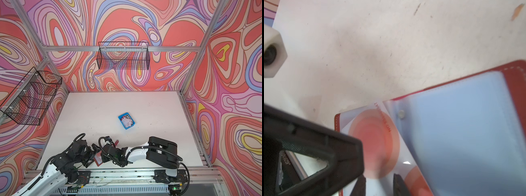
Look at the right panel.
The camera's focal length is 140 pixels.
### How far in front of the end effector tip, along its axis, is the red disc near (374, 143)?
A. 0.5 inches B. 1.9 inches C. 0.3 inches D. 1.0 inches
D

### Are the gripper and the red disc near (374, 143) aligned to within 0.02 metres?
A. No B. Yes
B

